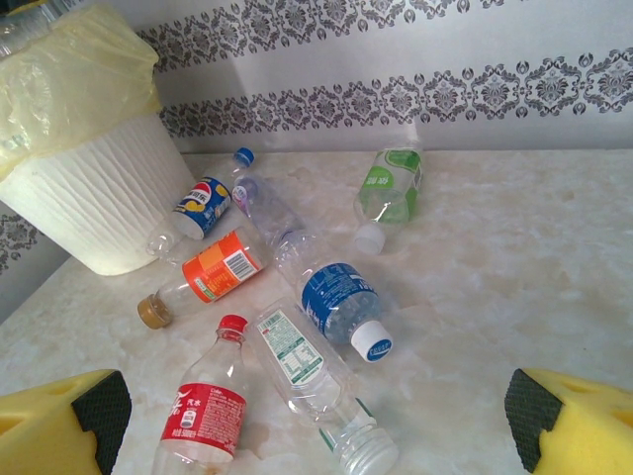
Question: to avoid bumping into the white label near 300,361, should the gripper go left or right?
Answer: right

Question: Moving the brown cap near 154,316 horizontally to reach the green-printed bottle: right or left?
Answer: right

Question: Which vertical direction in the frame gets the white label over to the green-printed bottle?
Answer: up

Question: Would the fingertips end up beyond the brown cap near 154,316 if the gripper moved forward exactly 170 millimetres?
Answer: no

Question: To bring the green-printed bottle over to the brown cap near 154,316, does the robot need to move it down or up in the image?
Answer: down

